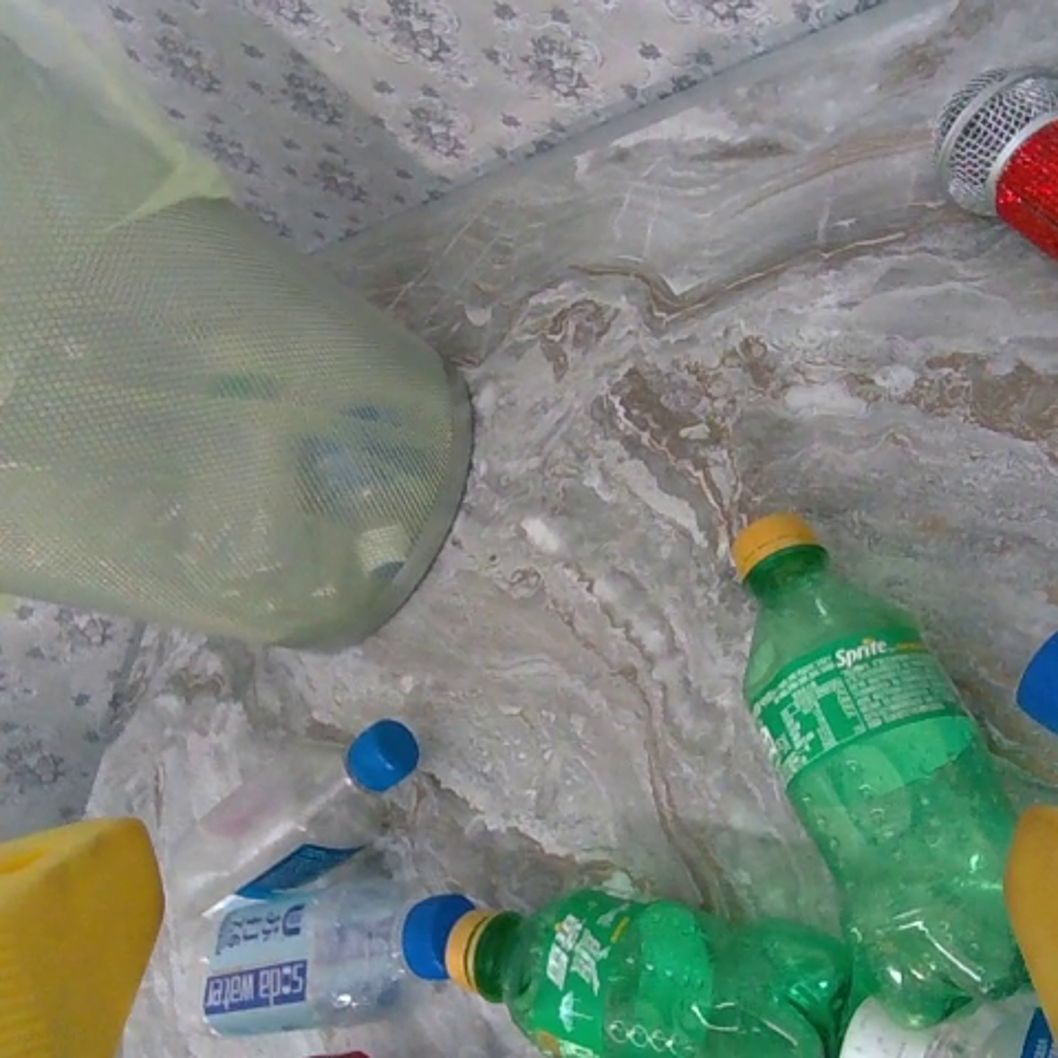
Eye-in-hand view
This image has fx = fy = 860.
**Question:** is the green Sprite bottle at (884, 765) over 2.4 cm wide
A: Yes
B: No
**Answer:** A

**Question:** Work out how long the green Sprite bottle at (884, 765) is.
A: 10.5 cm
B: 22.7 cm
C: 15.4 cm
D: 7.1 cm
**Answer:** C

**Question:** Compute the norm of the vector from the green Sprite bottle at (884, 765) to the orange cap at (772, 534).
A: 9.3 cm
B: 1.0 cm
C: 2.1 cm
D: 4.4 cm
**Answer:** A

